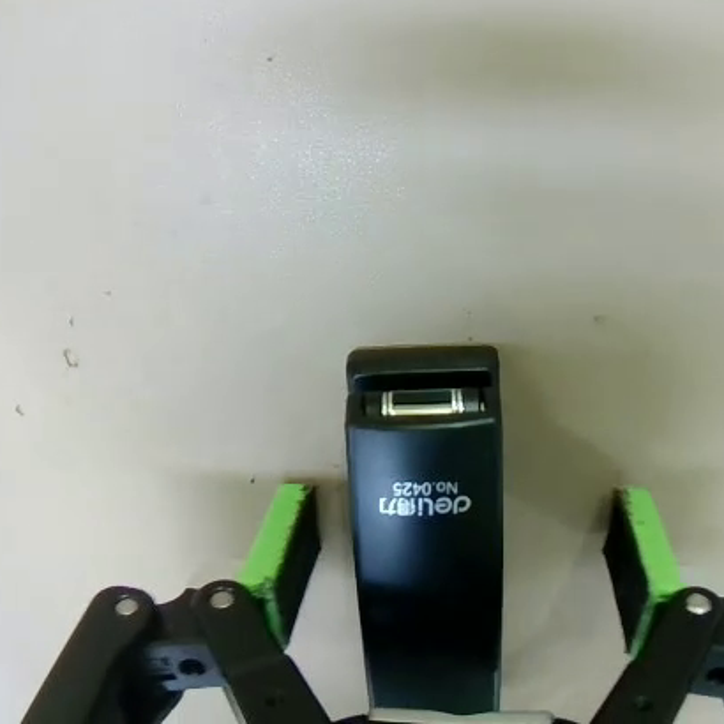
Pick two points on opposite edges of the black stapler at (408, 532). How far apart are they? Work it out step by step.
Actual span ≈ 2.8 cm
Endpoints: (350, 532), (502, 532)
Span in the image = 502 - 350 = 152 px
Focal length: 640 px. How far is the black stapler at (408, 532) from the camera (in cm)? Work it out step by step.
Depth = focal length × actual span / span in the image = 640 × 2.8 / 152 = 11.8 cm
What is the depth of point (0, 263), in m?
0.133
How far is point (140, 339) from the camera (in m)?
0.139
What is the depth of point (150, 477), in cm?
15.2
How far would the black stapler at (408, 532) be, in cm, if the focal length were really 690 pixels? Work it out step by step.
Depth = focal length × actual span / span in the image = 690 × 2.8 / 152 = 12.7 cm
